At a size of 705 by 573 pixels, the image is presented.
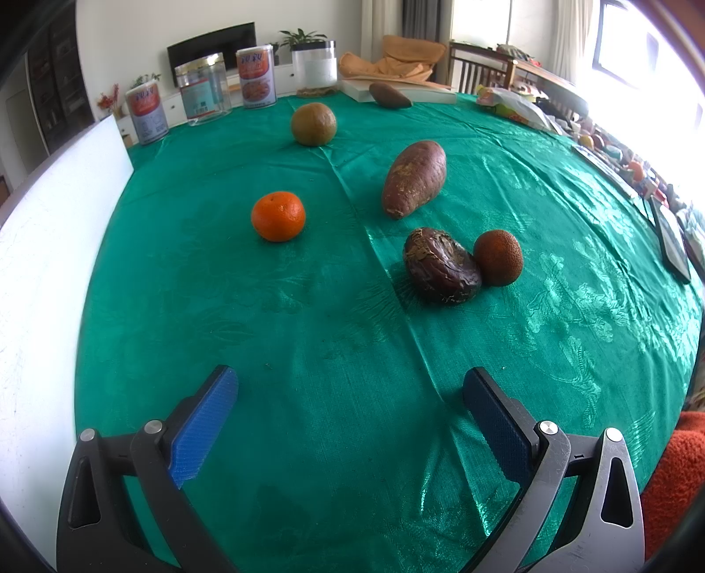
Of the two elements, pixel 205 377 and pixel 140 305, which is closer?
pixel 205 377

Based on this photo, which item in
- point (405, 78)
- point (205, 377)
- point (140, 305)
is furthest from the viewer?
point (405, 78)

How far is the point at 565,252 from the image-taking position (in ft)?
0.538

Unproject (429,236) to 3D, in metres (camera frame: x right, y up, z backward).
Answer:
(0.040, 0.028, -0.129)

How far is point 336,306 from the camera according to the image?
13.6cm

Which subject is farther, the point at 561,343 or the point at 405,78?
the point at 405,78

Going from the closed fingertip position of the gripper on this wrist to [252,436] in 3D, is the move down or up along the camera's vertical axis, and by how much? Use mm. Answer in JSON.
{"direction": "down", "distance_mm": 26}

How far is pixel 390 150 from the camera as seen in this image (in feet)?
0.818

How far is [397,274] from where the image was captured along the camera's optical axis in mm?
149

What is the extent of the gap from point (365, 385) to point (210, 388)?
0.064 meters

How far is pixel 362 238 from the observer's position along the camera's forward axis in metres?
0.166

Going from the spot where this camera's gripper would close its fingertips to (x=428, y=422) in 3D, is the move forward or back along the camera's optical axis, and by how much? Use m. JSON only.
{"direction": "back", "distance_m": 0.030}

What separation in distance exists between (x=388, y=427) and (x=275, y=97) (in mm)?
522

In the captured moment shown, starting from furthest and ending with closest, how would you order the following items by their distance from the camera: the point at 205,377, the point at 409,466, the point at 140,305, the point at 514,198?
the point at 514,198, the point at 140,305, the point at 205,377, the point at 409,466

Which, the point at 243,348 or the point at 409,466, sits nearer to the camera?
the point at 409,466

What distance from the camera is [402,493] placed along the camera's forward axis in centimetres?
8.3

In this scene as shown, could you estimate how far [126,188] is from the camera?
0.239m

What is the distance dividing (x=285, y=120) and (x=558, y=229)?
362 millimetres

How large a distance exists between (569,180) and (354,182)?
294 millimetres

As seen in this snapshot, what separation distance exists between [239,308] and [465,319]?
118 mm

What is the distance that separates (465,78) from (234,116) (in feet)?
7.237

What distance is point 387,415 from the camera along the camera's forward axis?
0.340ft

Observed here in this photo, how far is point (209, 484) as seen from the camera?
82 millimetres

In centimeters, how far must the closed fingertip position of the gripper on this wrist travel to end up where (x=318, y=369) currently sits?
1.9

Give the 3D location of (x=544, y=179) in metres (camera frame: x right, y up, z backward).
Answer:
(0.229, 0.132, -0.237)

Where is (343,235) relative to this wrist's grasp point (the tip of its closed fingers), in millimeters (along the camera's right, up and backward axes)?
(-3, 70, -38)

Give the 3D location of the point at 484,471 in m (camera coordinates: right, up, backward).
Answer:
(0.057, -0.076, -0.085)
